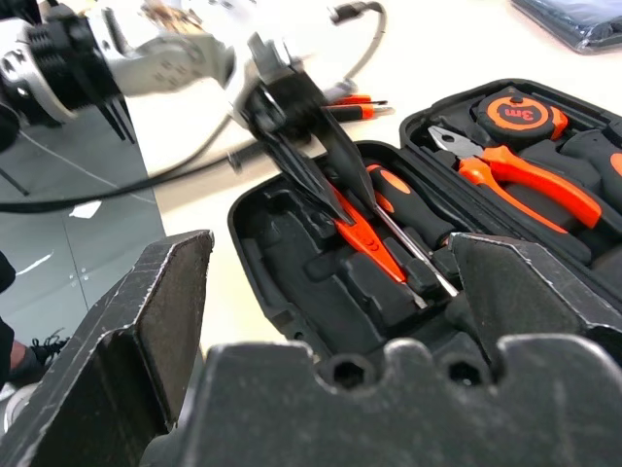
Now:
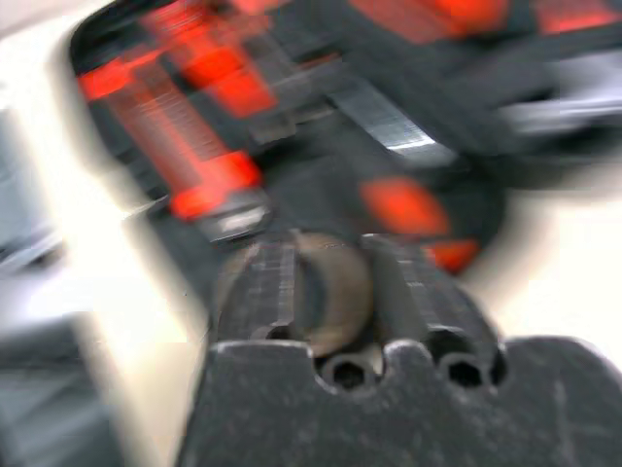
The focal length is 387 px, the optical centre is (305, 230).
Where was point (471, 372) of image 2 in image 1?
on the gripper
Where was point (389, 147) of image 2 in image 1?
hidden
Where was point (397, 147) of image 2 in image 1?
hidden
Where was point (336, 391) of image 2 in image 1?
on the gripper
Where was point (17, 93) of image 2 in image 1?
hidden
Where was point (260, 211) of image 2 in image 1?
hidden
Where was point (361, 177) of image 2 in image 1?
hidden
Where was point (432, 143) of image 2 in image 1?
[600, 351]
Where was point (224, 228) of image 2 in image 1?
hidden
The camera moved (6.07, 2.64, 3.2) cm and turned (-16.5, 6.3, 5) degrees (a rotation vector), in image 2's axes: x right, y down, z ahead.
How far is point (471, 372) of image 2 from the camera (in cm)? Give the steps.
In image 1: it moves with the camera, so can't triangulate
Depth by eye ≈ 5.8 cm
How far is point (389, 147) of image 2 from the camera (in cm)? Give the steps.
In image 1: hidden, so can't triangulate
Depth by eye ≈ 16.0 cm
